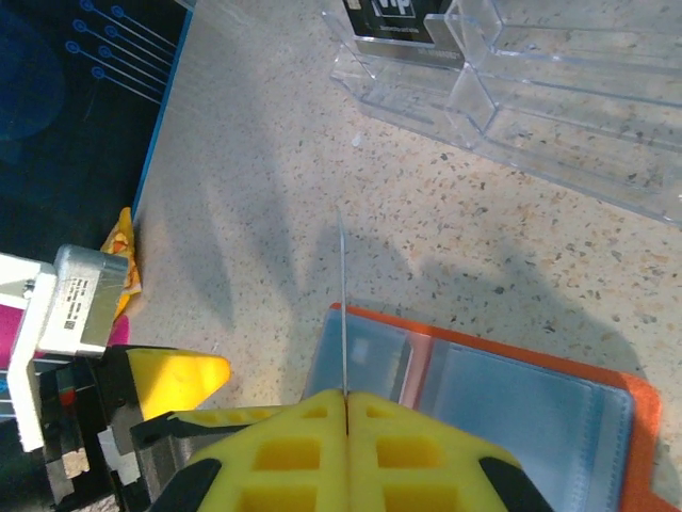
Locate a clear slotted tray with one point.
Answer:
(575, 139)

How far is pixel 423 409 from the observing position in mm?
164

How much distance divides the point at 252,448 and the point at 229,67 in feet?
1.588

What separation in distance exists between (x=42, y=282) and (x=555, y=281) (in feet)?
0.625

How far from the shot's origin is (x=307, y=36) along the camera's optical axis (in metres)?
0.347

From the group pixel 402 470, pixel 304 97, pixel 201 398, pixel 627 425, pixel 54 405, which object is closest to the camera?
pixel 402 470

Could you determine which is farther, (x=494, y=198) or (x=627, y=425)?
(x=494, y=198)

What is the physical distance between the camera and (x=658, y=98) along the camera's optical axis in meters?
0.142

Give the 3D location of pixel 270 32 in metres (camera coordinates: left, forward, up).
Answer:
(0.072, 0.411, 0.226)

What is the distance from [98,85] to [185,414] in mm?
659

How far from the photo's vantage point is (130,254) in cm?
51.0

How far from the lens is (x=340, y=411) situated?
0.263ft

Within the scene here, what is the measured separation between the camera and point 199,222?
0.411 metres

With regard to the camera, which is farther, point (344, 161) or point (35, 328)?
point (344, 161)

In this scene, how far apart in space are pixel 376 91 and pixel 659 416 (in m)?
0.216

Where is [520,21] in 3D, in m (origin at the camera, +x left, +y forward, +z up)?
(-0.083, 0.191, 0.110)

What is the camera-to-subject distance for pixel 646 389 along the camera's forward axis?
4.81 inches

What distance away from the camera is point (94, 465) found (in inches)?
6.57
